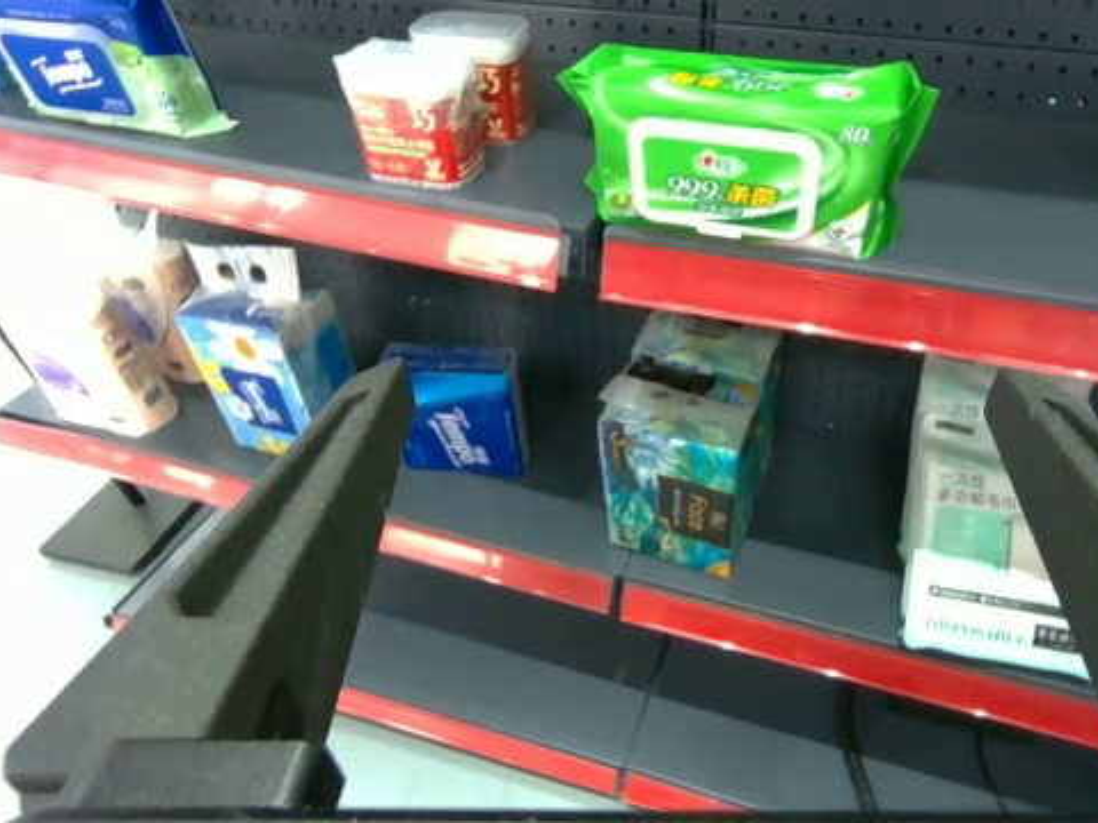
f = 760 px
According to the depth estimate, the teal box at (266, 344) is 72.8 cm from the camera.
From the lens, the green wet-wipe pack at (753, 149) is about 42.3 cm away.
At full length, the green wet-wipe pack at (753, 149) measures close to 18.1 cm.
